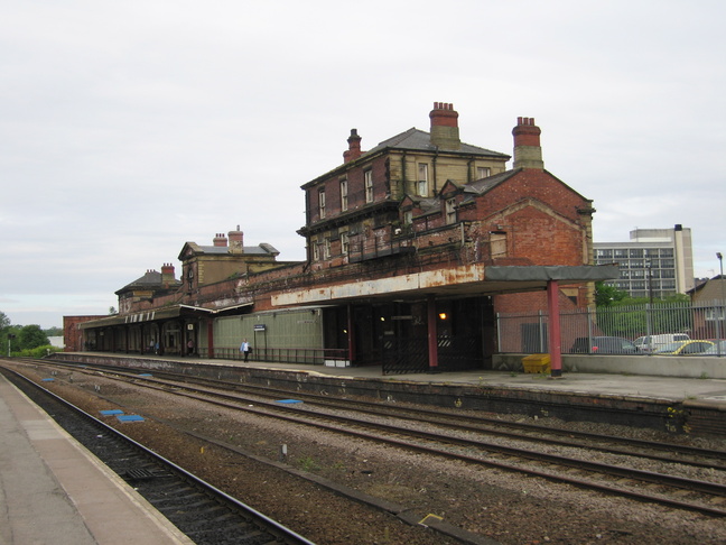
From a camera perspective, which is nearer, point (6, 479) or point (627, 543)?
point (627, 543)

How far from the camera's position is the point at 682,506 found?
7.70m

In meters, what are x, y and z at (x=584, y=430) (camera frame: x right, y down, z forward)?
(4.46, 3.17, 13.67)

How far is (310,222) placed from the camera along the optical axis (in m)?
43.6

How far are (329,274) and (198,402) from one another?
638 inches

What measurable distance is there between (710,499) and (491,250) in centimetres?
2023

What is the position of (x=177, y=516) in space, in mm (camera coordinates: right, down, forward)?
(-2234, 2936, 8172)

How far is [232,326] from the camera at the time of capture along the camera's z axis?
138 ft

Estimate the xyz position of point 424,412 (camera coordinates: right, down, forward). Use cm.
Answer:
(153, 349, 1698)

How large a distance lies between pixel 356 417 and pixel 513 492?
26.7ft

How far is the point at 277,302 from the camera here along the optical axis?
104 feet

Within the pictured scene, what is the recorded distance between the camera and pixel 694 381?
632 inches

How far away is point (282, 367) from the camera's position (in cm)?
3106

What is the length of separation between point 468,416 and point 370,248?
18883 millimetres

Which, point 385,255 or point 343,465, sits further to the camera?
point 385,255

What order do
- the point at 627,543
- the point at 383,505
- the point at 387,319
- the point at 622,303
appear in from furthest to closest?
the point at 622,303 → the point at 387,319 → the point at 383,505 → the point at 627,543

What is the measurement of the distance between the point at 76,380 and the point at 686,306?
29.5 metres

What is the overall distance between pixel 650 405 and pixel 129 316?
50.7 m

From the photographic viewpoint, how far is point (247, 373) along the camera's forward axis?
102ft

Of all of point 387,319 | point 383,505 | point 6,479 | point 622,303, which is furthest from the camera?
point 622,303

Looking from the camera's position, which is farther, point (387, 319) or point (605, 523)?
point (387, 319)

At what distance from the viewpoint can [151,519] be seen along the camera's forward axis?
7.28 m

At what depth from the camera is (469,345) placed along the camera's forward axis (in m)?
24.9
